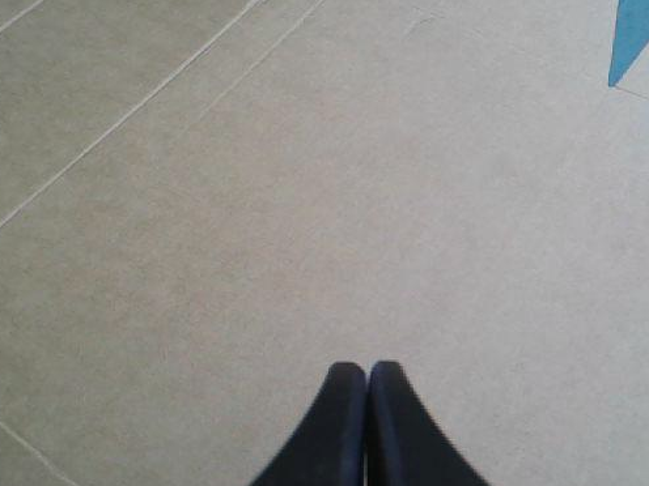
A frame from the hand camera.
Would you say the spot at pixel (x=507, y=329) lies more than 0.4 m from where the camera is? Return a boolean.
False
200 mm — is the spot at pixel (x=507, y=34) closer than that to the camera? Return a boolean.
False
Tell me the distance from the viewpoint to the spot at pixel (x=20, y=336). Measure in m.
0.258 m
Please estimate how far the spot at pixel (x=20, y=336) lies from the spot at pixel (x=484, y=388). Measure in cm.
17.9 cm
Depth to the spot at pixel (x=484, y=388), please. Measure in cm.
24.2 cm
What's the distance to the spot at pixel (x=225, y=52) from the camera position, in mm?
330 mm
